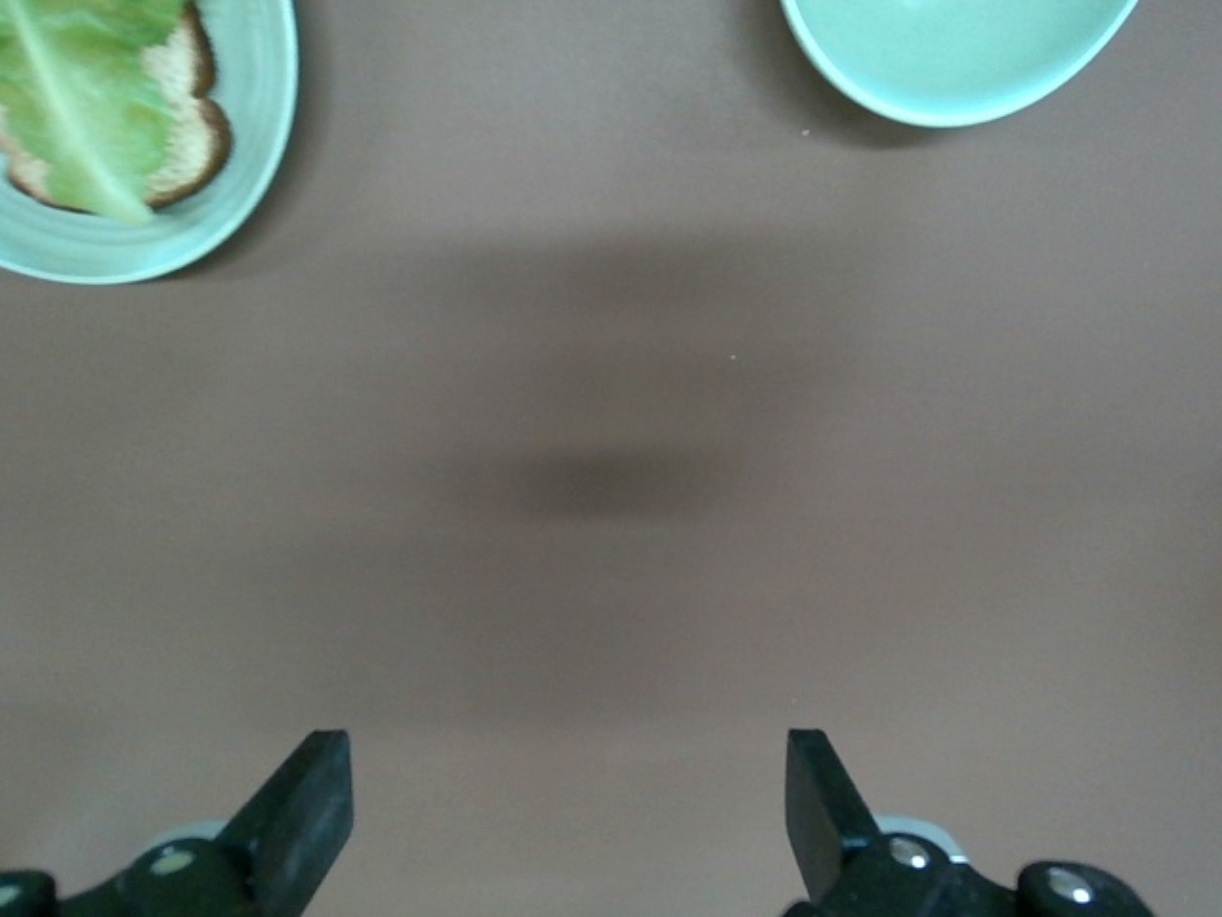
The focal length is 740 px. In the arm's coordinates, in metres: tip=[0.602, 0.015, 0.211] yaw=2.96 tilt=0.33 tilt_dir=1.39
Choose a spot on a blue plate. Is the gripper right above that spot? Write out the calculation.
Blue plate: at (48, 243)
Spot straight below the gripper: (593, 416)
Gap right in the image ≈ -0.234 m
Gap up in the image ≈ 0.087 m
Image right, in the arm's axes = (cos(yaw), sin(yaw)) = (cos(2.96), sin(2.96)) = (-0.984, 0.181)
Image up, in the arm's axes = (-sin(yaw), cos(yaw)) = (-0.181, -0.984)
Move = gap right × image right + gap up × image up = -0.234 × (-0.984, 0.181) + 0.087 × (-0.181, -0.984) = (0.215, -0.128) m
New position = tip + move = (0.602, 0.015) + (0.215, -0.128) = (0.817, -0.113) m
Distance to move = √(0.215² + (-0.128)²) = 0.250 m
Lined up (within 0.02 m)? 0.250 ≥ 0.02, so no
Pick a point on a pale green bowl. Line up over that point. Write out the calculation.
Pale green bowl: at (923, 62)
Spot straight below the gripper: (593, 416)
Gap right in the image ≈ 0.135 m
Gap up in the image ≈ 0.149 m
Image right, in the arm's axes = (cos(yaw), sin(yaw)) = (cos(2.96), sin(2.96)) = (-0.984, 0.181)
Image up, in the arm's axes = (-sin(yaw), cos(yaw)) = (-0.181, -0.984)
Move = gap right × image right + gap up × image up = 0.135 × (-0.984, 0.181) + 0.149 × (-0.181, -0.984) = (-0.160, -0.122) m
New position = tip + move = (0.602, 0.015) + (-0.160, -0.122) = (0.442, -0.107) m
Distance to move = √((-0.160)² + (-0.122)²) = 0.201 m
Already lined up (within 0.02 m)? 0.201 ≥ 0.02, so no
